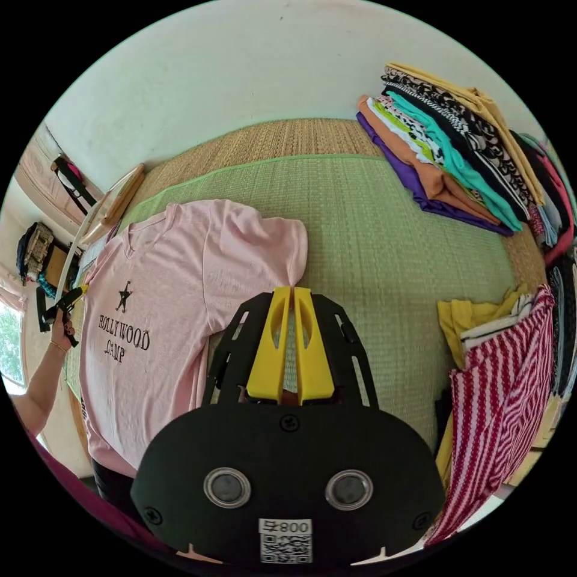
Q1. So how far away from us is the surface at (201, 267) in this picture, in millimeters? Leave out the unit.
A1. 219

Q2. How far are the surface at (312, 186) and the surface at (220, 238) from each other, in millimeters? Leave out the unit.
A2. 167

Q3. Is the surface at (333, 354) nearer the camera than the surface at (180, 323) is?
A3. yes

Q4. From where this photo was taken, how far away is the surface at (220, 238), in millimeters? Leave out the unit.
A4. 225

